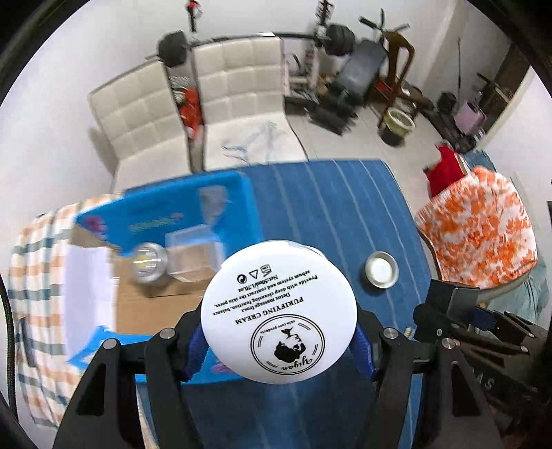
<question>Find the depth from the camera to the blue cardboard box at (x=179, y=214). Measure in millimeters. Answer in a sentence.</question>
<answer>Looking through the camera, the blue cardboard box at (x=179, y=214) is about 302 millimetres away.</answer>
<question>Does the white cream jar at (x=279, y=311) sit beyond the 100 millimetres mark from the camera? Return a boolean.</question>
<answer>false</answer>
